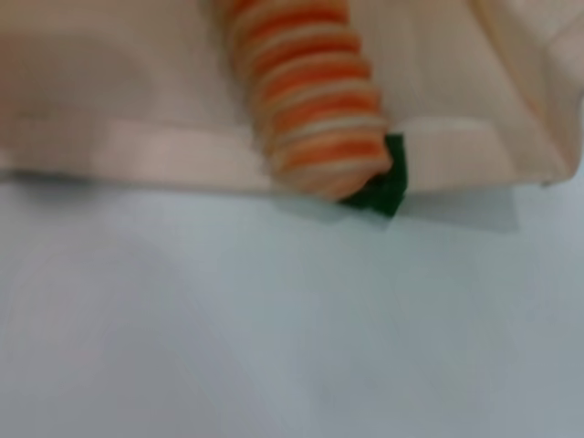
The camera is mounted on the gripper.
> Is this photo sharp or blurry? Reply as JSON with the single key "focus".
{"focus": "blurry"}
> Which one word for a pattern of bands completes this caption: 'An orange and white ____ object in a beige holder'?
striped
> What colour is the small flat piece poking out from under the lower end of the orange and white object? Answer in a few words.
dark green
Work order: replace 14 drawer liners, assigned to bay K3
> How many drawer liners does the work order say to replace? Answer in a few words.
14 drawer liners
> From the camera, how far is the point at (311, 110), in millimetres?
242 millimeters
